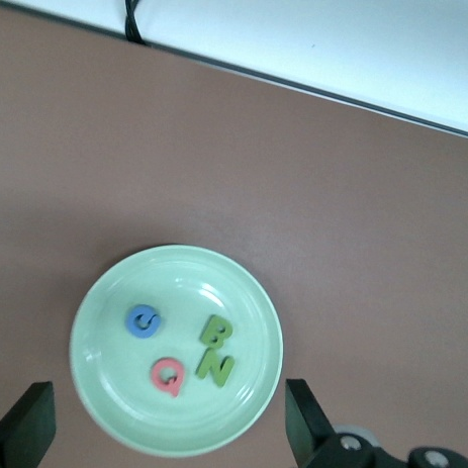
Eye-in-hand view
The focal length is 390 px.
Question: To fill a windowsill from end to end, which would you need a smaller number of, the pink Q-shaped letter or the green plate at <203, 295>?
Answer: the green plate

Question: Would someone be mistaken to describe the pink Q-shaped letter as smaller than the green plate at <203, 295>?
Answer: no

